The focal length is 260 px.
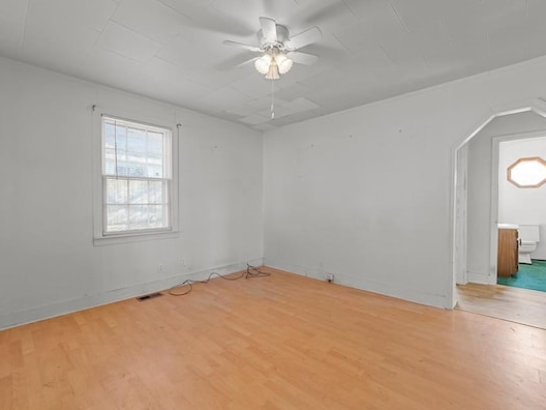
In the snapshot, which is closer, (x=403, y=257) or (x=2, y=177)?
(x=2, y=177)

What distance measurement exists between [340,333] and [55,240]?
3.38 m

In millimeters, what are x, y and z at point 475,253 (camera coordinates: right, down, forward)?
(3325, 793, 4508)

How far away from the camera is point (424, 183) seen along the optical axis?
11.8ft

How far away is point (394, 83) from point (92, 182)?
4.04 meters

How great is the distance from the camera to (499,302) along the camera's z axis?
358 centimetres

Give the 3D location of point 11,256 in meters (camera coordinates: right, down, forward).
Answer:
(-2.81, 0.55, 2.61)

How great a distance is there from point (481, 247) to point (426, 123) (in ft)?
7.91

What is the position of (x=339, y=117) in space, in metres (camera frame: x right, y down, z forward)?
(1.09, -1.47, 4.40)

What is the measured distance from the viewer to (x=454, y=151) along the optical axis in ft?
11.0

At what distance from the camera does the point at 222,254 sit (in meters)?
4.78

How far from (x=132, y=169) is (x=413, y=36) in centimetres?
365

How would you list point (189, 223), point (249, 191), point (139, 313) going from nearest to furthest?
1. point (139, 313)
2. point (189, 223)
3. point (249, 191)

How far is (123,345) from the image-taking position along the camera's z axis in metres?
2.37

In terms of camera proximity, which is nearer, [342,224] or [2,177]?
[2,177]

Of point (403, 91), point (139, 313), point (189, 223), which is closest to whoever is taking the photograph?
point (139, 313)

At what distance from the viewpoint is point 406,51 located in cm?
264

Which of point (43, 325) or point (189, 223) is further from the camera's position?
point (189, 223)

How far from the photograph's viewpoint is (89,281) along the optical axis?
3146 millimetres

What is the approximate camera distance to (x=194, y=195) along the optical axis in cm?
436

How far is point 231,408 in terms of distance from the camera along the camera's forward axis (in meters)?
1.68

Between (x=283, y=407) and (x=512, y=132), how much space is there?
198 inches

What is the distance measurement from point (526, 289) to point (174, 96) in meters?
5.95
